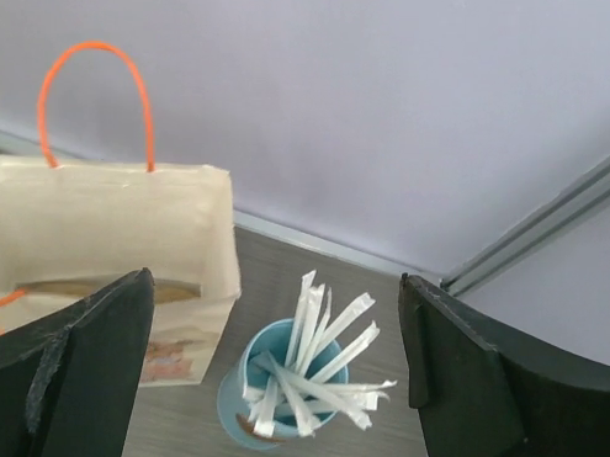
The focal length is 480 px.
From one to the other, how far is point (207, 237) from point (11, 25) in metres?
0.33

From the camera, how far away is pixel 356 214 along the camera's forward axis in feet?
2.30

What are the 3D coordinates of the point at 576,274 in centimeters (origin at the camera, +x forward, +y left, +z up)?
(55.1, -30.3, -5.1)

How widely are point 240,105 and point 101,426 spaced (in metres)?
0.49

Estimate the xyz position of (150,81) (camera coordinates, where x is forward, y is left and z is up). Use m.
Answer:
(0.554, 0.180, 0.171)

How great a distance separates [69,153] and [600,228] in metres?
0.69

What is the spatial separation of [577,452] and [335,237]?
0.69 meters

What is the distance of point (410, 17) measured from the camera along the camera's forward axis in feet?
1.45

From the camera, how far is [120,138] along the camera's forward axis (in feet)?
2.12

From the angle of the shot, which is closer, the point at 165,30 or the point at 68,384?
the point at 68,384

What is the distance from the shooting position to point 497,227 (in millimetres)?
668

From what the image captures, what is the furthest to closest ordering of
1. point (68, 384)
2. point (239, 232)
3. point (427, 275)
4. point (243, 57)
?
point (427, 275) > point (239, 232) > point (243, 57) > point (68, 384)

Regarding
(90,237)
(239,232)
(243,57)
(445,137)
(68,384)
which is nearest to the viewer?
(68,384)

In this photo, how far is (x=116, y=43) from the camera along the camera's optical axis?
517mm

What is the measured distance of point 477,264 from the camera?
2.371ft

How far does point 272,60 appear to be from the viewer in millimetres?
505

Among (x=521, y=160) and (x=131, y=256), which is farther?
(x=521, y=160)

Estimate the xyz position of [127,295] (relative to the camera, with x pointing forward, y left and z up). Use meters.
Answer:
(0.123, 0.046, -0.017)

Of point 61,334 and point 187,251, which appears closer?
point 61,334

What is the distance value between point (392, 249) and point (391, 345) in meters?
0.15

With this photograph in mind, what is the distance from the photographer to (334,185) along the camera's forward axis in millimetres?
652

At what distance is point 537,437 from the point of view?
0.07 meters

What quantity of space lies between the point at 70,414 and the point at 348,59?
458 mm
